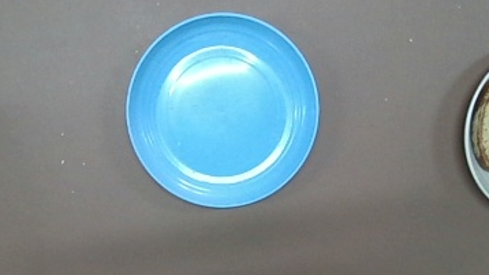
Could you tell me the width of the blue plate in millimeters? Number only.
199
depth from camera for the blue plate
(in millimeters) Number only.
561
